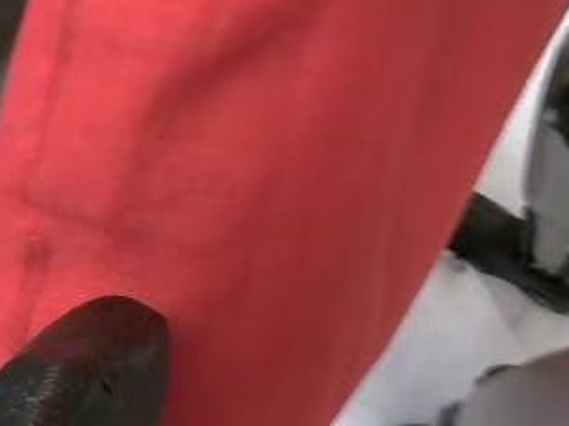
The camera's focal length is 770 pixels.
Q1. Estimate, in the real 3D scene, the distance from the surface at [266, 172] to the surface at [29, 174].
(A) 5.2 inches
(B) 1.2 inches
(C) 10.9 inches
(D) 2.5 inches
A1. (B) 1.2 inches

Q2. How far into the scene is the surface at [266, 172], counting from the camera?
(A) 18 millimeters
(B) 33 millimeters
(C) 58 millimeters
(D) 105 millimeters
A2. (D) 105 millimeters

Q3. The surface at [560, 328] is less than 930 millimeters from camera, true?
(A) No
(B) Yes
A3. (B) Yes

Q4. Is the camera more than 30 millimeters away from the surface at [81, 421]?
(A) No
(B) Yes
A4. (B) Yes

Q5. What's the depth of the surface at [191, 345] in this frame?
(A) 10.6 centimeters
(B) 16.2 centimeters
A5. (A) 10.6 centimeters

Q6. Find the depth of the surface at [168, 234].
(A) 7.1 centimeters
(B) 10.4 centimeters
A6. (B) 10.4 centimeters

